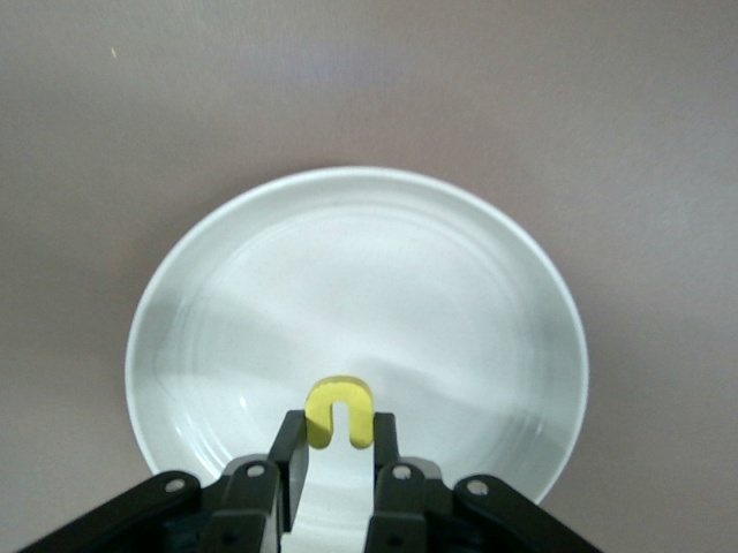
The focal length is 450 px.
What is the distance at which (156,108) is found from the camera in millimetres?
186

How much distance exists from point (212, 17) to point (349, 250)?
0.109m

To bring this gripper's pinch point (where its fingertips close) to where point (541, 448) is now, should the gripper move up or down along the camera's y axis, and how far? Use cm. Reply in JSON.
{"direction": "down", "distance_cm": 2.0}

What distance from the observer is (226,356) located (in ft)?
0.679

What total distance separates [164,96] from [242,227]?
65 millimetres

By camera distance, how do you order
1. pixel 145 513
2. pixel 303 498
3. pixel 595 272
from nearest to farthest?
pixel 145 513 < pixel 595 272 < pixel 303 498

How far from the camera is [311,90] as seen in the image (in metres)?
0.185

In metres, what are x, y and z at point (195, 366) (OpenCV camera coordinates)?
(-0.082, 0.041, 0.205)

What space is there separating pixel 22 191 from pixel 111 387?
9.8 centimetres

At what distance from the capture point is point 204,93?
18.4cm

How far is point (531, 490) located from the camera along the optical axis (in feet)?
0.680

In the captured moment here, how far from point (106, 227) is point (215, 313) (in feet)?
0.204

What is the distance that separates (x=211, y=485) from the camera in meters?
0.120

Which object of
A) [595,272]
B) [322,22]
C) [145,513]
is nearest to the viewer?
[145,513]

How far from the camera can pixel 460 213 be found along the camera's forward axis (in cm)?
18.0

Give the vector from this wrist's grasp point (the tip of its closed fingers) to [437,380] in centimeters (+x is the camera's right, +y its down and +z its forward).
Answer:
(4.2, -1.1, 4.9)

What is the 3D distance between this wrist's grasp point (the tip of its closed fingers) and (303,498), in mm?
87

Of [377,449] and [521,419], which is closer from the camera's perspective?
[377,449]

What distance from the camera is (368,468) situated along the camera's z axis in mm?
225

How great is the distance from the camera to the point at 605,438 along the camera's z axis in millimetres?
228

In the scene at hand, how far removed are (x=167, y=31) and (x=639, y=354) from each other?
256 millimetres

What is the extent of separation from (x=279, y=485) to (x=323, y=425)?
38 millimetres

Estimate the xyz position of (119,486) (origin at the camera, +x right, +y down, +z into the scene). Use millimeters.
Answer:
(-134, 110, 234)

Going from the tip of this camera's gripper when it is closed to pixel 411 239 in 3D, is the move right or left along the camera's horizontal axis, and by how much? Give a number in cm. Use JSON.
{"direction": "right", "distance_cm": 2.8}

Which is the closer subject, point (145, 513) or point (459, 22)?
point (145, 513)

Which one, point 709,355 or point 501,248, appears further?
point 709,355

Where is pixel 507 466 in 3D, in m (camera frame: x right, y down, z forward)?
(0.066, 0.091, 0.215)
